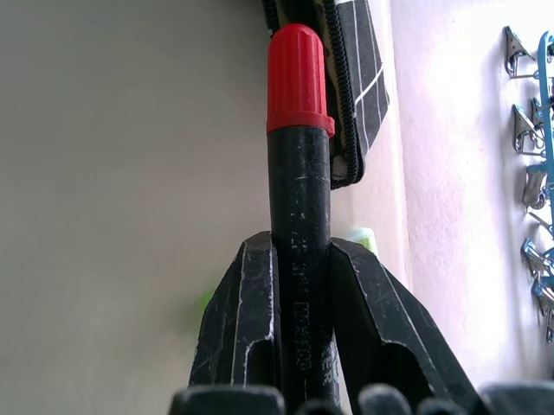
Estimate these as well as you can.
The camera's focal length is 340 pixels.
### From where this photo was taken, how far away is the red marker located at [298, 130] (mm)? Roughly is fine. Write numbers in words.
eighty-eight millimetres

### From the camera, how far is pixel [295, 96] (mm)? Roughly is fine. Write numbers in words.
eighty-nine millimetres

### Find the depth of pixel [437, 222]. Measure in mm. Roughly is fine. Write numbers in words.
two hundred thirty-one millimetres

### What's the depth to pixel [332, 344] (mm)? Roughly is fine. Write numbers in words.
eighty-two millimetres

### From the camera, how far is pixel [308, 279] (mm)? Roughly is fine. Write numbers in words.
eighty-two millimetres

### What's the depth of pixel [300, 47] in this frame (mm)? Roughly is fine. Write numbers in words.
ninety-one millimetres

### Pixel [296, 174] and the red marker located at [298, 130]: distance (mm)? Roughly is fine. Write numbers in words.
eleven millimetres

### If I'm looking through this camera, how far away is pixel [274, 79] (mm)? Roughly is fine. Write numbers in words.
ninety-three millimetres

